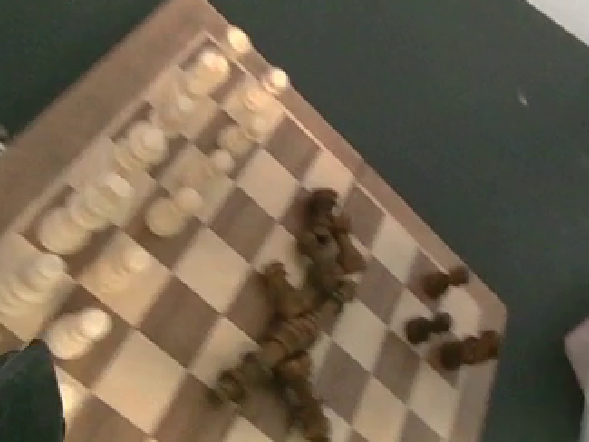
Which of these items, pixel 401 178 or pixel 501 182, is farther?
pixel 501 182

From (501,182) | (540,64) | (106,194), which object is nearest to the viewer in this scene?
(106,194)

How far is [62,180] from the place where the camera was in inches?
11.98

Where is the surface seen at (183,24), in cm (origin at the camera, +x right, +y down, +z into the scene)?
(-5.8, -10.4, 37.3)

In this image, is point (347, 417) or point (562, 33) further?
point (562, 33)

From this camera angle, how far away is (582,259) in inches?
23.79

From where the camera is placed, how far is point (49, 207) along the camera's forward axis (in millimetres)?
297

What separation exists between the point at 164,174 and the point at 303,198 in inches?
3.24

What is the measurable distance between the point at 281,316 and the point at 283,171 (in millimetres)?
80

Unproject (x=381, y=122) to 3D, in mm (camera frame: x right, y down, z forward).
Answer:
(61, -69, 491)

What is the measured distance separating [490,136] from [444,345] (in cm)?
22.9

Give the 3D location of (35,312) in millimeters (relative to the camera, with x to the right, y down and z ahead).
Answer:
(-97, 34, 280)

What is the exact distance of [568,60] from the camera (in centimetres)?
74.0

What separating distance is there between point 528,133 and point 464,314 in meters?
0.251

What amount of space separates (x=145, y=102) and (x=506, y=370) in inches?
11.92

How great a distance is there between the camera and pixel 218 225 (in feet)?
1.131

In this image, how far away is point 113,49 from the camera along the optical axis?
343 millimetres

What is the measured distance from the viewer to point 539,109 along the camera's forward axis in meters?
0.652

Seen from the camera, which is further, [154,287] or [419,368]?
[419,368]

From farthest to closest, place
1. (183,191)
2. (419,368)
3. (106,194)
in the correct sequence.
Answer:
(419,368)
(183,191)
(106,194)

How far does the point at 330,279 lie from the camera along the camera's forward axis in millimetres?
359

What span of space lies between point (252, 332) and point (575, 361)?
31.1cm

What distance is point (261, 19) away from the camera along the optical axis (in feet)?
1.475
